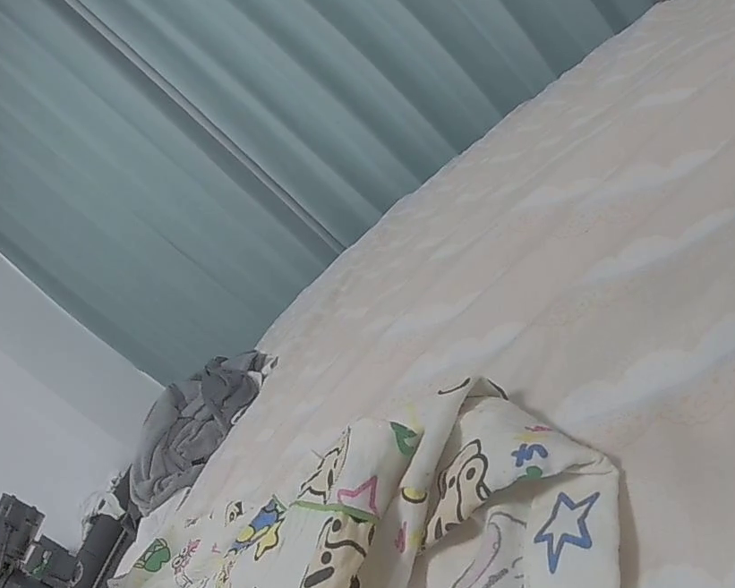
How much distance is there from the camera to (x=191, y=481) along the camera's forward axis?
80.2 centimetres

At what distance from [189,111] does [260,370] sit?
4.054ft

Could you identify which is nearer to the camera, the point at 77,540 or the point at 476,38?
the point at 476,38

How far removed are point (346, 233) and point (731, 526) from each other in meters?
1.809

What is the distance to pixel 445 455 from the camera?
16.2 cm

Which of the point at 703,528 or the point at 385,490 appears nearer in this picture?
the point at 703,528

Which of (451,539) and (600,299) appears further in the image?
(600,299)

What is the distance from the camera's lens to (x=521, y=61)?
1.317 metres

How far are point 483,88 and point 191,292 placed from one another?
1.577 metres

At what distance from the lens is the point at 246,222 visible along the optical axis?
195.0 cm

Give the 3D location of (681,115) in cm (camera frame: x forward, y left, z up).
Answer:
(27.6, -20.2, 13.8)

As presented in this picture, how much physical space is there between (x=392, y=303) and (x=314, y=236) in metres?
1.442

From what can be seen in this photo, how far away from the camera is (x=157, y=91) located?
1.748m

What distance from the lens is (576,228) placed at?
0.256 metres

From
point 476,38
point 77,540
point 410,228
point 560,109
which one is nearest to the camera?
point 560,109

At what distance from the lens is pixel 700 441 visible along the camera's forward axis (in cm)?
9.5

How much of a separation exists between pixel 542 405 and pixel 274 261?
1.923 meters

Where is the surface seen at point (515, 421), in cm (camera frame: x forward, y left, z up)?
(15.0, -5.0, -4.3)

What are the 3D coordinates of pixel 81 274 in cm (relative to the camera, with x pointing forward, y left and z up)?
(245.9, 153.9, 18.4)

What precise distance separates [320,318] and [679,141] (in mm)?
688

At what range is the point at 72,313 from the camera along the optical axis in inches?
107.01

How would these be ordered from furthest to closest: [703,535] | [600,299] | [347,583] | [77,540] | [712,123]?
[77,540] → [712,123] → [600,299] → [347,583] → [703,535]

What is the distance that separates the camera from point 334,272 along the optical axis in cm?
130.0
